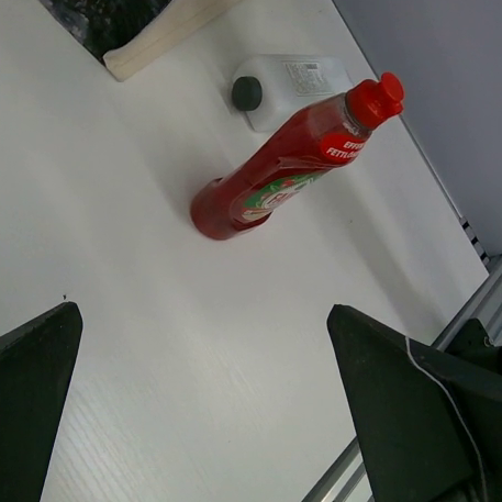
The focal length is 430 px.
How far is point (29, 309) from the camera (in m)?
0.31
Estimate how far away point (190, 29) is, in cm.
46.5
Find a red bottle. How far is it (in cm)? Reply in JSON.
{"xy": [320, 140], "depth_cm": 29.3}
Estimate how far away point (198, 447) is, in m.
0.34
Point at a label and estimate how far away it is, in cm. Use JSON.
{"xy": [279, 191], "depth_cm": 34.5}
